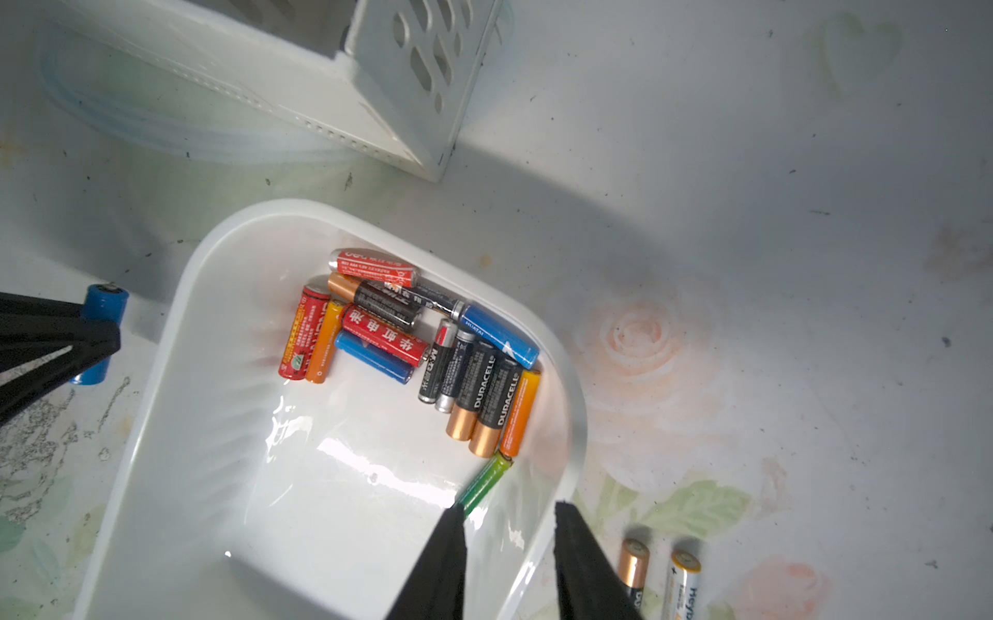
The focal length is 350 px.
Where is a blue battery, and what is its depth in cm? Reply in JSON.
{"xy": [349, 343], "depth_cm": 18.5}
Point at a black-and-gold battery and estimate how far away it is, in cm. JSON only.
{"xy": [501, 392], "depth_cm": 17.8}
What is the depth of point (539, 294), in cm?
18.7
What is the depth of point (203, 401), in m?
0.16
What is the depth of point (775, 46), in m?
0.17
